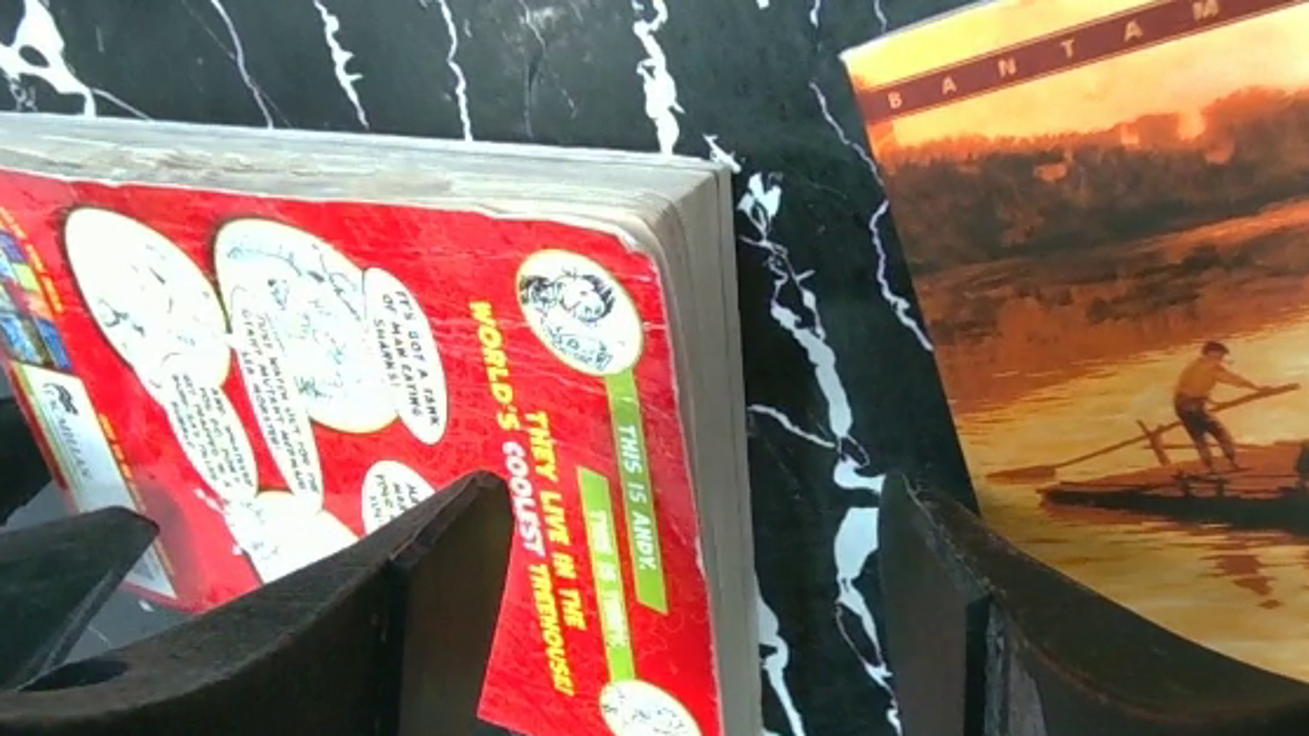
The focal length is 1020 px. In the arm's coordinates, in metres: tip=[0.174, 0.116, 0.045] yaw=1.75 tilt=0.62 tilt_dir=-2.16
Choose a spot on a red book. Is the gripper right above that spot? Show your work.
Red book: at (311, 320)
Where the gripper would land: (785, 398)
Gap right in the picture ≈ -0.086 m
Gap up in the picture ≈ 0.008 m
Picture right, in the arm's axes = (cos(yaw), sin(yaw)) = (cos(1.75), sin(1.75)) = (-0.178, 0.984)
Picture up, in the arm's axes = (-sin(yaw), cos(yaw)) = (-0.984, -0.178)
Move = gap right × picture right + gap up × picture up = -0.086 × (-0.178, 0.984) + 0.008 × (-0.984, -0.178) = (0.007, -0.086) m
Goal = tip + move = (0.174, 0.116) + (0.007, -0.086) = (0.181, 0.030) m
Length of the move = √(0.007² + (-0.086)²) = 0.086 m
Lined up (within 0.02 m)? 0.086 ≥ 0.02, so no
